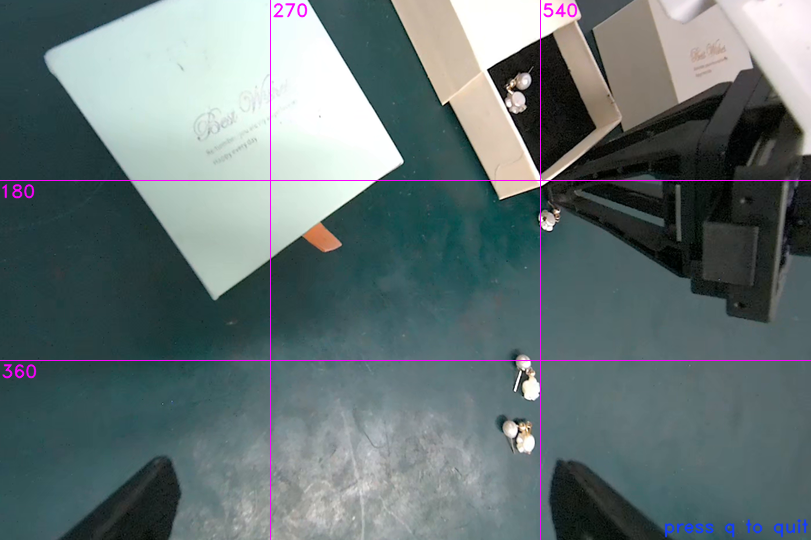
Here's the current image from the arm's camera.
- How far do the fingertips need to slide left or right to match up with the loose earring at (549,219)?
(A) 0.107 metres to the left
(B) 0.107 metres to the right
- B
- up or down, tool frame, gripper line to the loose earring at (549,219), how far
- 0.009 metres up
